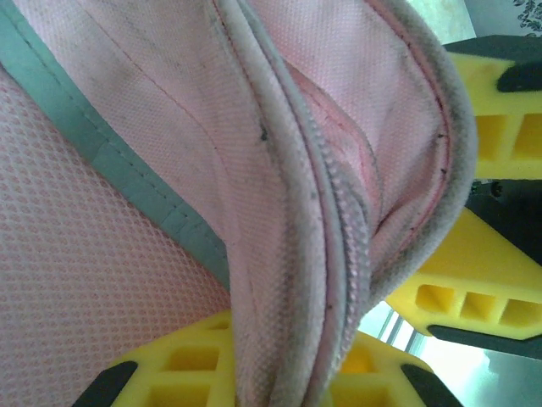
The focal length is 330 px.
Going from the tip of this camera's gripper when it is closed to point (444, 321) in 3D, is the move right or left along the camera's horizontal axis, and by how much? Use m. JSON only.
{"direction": "right", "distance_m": 0.053}

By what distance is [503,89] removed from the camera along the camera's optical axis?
72mm

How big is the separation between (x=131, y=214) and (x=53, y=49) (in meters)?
0.052

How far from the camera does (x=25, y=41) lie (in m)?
0.092

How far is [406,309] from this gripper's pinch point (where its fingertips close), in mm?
44

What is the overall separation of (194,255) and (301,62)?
2.49 inches

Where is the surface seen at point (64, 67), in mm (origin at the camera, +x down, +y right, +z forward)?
(-39, -59, 95)

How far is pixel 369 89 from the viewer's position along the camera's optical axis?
77 mm

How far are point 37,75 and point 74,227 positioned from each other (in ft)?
0.148

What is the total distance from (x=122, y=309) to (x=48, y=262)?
0.026 metres

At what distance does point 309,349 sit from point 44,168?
0.303 feet

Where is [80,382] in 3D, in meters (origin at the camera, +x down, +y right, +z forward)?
(0.053, -0.055, 0.097)

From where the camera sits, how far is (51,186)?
0.325 feet

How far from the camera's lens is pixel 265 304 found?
60 millimetres

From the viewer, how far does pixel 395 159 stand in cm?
7.5

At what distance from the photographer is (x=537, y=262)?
3.90 inches

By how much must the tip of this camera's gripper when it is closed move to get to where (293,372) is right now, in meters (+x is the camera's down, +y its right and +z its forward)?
(-0.005, 0.002, -0.036)

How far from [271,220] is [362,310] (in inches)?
0.95

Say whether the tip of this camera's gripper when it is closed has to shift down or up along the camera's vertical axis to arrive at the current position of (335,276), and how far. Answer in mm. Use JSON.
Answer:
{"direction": "up", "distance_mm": 21}

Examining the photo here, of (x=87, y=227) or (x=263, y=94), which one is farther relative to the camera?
(x=87, y=227)

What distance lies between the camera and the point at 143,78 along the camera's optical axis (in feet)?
0.303

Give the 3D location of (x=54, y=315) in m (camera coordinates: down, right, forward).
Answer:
(0.033, -0.063, 0.098)

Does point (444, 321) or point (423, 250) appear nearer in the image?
point (423, 250)

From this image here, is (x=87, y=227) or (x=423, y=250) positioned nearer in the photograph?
(x=423, y=250)

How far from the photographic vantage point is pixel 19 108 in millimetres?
96
